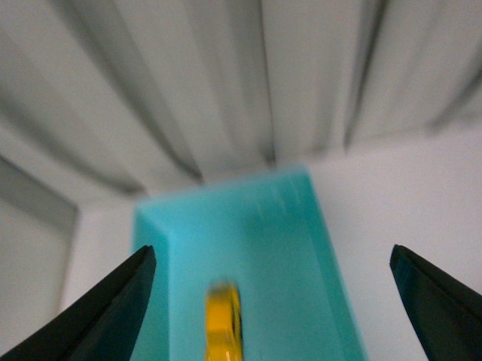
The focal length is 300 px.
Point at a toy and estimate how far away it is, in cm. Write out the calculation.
Position in the image: (223, 321)
Endpoints: (205, 322), (240, 322)
Apparent span = 240 - 205 = 35 px
Real span ≈ 4.6 cm
Distance from the camera = focal length × real span / apparent span = 300 × 4.6 / 35 = 39.4 cm
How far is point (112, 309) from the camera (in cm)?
7.3
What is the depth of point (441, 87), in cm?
39.4
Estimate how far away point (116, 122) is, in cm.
34.8
